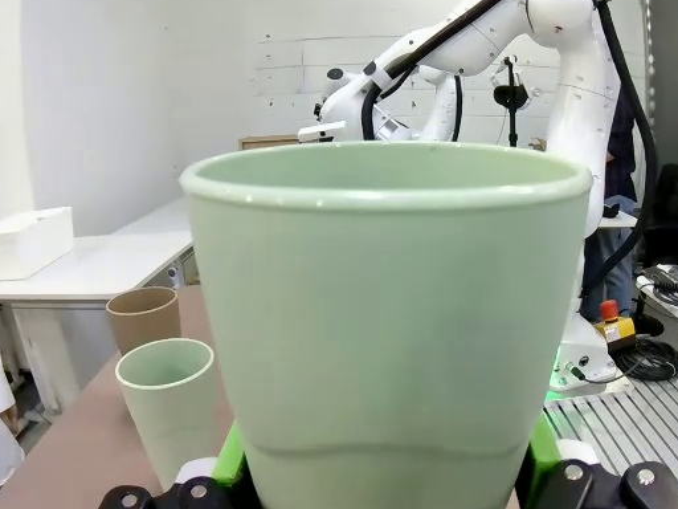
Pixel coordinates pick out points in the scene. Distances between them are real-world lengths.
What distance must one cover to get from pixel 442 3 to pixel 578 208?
3.770 m

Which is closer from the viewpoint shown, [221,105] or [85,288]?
[85,288]

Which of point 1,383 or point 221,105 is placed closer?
point 1,383

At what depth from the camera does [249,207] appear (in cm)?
6.2

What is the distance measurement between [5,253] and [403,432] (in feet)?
4.827

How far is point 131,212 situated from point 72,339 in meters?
0.988

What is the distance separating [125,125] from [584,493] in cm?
293.8

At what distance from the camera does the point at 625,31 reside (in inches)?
129.15

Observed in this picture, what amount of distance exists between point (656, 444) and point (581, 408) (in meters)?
0.158

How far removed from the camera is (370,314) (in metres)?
0.063

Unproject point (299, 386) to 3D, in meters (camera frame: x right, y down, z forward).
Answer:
(-0.006, 0.020, 0.072)

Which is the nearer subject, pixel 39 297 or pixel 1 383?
pixel 1 383

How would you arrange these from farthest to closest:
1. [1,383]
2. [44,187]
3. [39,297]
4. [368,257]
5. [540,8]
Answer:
[44,187]
[39,297]
[1,383]
[540,8]
[368,257]

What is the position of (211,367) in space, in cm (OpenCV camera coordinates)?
(-11.0, 9.7, 39.6)

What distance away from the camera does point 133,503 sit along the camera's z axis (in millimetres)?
86

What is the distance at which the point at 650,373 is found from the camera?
2.652 ft

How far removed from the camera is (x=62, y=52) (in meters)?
1.884

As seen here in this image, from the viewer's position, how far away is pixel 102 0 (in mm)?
2194

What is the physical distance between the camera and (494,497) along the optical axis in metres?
0.089

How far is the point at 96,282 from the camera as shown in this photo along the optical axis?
1.129 m

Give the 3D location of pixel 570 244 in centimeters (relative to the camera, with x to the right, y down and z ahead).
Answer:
(3.5, -0.2, 6.8)

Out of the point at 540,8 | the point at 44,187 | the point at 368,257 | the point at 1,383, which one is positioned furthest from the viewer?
the point at 44,187

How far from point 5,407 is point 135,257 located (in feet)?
2.321
